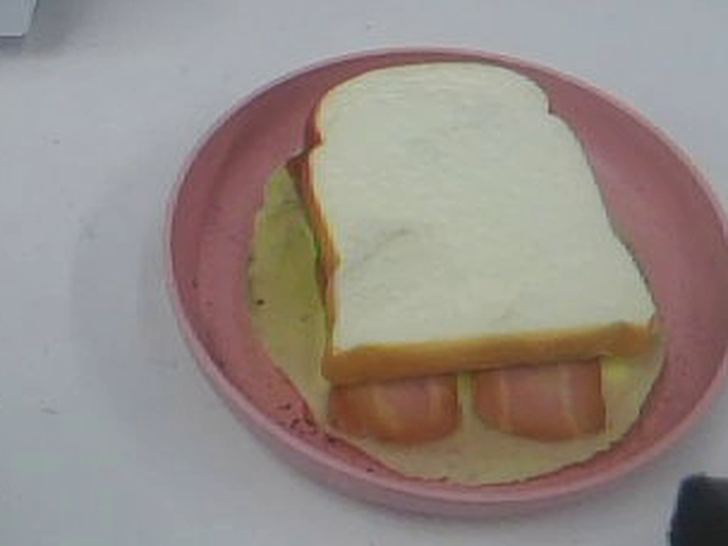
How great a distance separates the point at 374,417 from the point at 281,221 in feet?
0.30

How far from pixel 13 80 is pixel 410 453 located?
0.25 meters

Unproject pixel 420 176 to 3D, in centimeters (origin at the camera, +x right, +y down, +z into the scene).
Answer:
(2.0, -3.4, 41.9)

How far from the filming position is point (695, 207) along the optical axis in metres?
0.45

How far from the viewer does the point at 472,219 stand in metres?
0.41

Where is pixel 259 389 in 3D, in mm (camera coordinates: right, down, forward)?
(-36, 40, 409)

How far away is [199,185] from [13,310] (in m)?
0.08

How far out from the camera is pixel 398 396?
38.4 cm

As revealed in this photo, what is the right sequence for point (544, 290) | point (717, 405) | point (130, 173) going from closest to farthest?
point (544, 290) → point (717, 405) → point (130, 173)

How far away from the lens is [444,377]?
38.8 cm

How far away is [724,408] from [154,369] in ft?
0.66

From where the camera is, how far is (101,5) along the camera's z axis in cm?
54.7

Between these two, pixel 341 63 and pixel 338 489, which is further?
pixel 341 63

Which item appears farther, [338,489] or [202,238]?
[202,238]

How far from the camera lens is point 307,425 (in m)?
0.40

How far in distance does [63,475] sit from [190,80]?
0.20 meters

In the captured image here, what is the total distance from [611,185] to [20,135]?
0.24 m

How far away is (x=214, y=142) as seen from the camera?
1.486 feet

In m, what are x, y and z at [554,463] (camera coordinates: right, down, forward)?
(0.062, 0.062, 0.393)

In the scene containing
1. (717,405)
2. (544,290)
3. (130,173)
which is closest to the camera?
(544,290)

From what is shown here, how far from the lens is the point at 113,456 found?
40.2 cm

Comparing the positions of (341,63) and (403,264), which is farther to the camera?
(341,63)

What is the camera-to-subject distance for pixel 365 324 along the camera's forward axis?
0.38 metres
